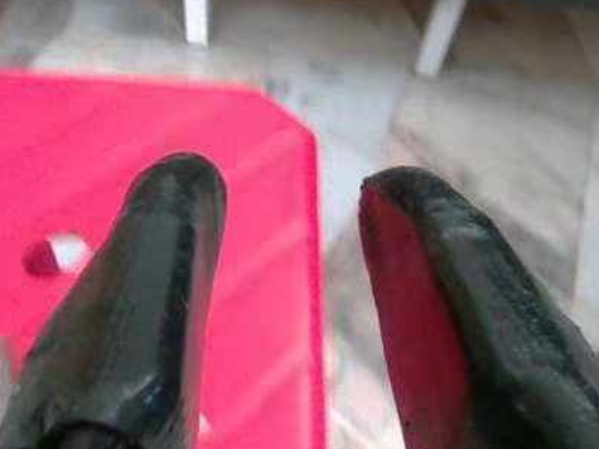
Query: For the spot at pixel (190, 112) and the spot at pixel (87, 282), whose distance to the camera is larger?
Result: The spot at pixel (190, 112)
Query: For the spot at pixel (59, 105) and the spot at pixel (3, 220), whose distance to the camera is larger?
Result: The spot at pixel (59, 105)
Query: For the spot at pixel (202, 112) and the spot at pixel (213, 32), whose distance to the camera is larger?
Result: The spot at pixel (213, 32)
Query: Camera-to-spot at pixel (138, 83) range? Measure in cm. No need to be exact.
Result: 36 cm
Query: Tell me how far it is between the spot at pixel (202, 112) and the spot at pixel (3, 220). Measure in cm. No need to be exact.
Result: 13 cm
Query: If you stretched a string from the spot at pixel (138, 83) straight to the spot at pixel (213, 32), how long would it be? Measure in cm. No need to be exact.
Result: 79 cm
